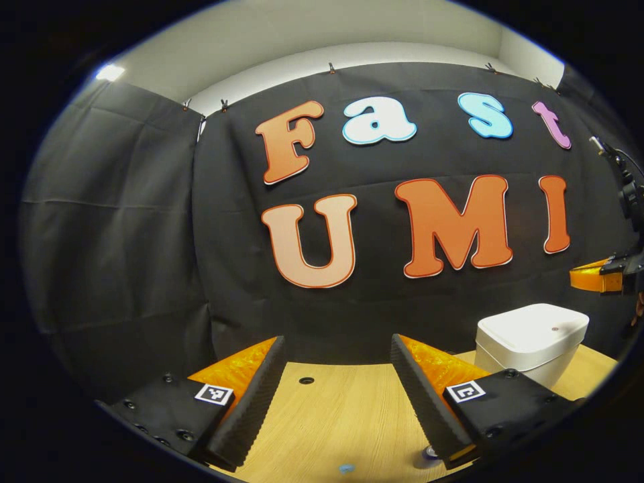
**how far is it the surface at (296, 316) to the surface at (386, 123)
(Unit: cm)**
It's about 76.4 cm.

**how far away is the surface at (313, 202) from the surface at (366, 254)
(Unit: cm)**
About 23.9 cm, straight-line.

**What's the z-distance of the surface at (233, 351) from the camera, in cm?**
59.1 cm, roughly.

**How much distance separates the camera from the surface at (296, 316), in cm?**
The surface at (296, 316) sits about 64.7 cm away.

**How far does the camera sit from the surface at (210, 225), in cm?**
Around 69.9 cm.

**Range to the surface at (366, 254), in cm?**
Looks like 58.6 cm.

**Checking: how far is the surface at (286, 308) from the surface at (210, 225), in cm?**
It's about 42.4 cm.

